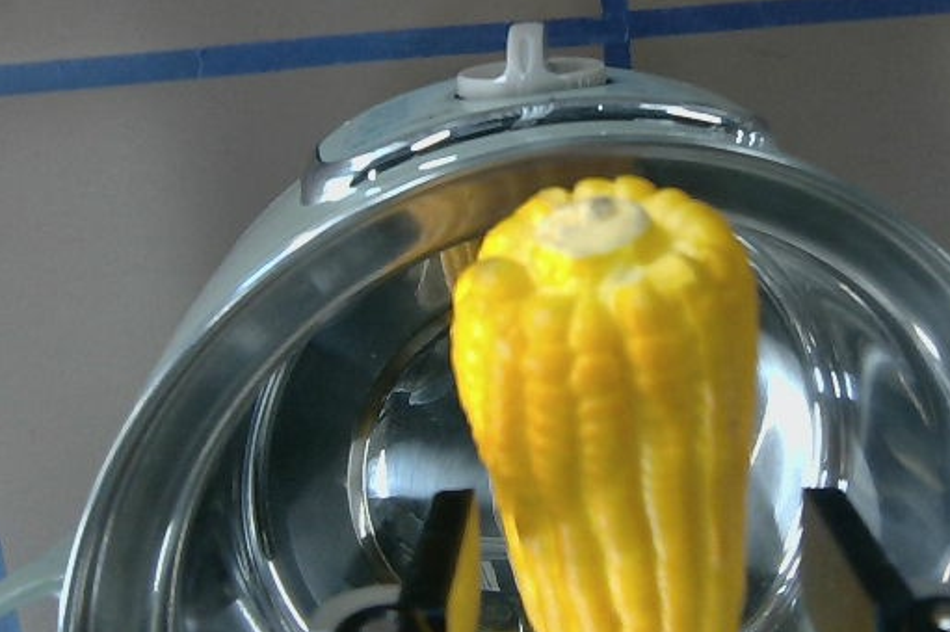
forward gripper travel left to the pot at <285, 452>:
3.9 inches
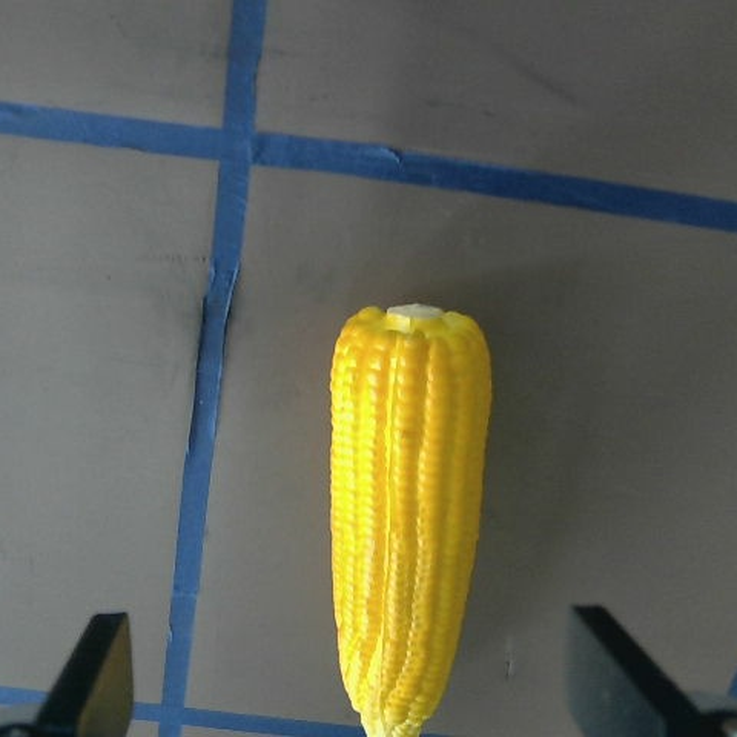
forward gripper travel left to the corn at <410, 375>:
2.1 inches
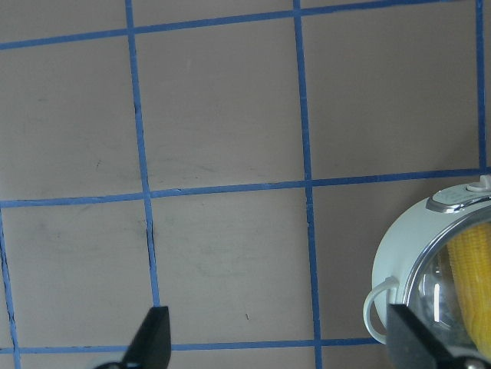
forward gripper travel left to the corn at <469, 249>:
9.7 inches
